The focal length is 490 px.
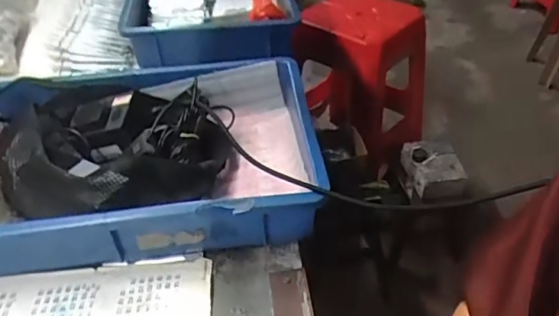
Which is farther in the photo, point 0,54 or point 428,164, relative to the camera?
point 428,164

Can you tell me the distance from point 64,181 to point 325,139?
2.493ft

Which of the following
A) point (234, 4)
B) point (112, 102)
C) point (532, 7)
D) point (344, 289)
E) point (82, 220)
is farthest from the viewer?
point (532, 7)

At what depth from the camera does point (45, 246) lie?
49.4 centimetres

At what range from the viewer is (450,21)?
80.31 inches

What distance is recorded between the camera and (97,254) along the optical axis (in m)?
0.512

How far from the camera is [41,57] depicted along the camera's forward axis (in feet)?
2.856

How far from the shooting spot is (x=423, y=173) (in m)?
1.189

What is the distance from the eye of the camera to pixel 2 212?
0.548 metres

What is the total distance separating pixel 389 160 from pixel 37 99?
833mm

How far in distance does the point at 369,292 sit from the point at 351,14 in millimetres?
798

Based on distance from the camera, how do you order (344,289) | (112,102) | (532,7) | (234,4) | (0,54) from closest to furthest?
(112,102) < (0,54) < (234,4) < (344,289) < (532,7)

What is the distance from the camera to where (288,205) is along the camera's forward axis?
0.481m

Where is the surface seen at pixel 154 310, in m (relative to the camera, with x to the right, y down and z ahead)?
(-0.121, 0.148, 0.480)

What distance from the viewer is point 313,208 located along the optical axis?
488 mm

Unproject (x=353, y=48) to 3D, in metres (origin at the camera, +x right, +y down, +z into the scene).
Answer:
(0.213, -0.313, 1.421)

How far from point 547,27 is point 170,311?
1971 millimetres

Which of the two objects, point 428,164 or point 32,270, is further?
point 428,164

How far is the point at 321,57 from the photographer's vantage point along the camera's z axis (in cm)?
146.5

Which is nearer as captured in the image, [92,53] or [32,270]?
[32,270]

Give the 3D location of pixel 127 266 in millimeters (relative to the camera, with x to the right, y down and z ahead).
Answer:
(-160, 115, 526)

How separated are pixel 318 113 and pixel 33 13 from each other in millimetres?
1065

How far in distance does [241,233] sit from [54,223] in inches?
7.04
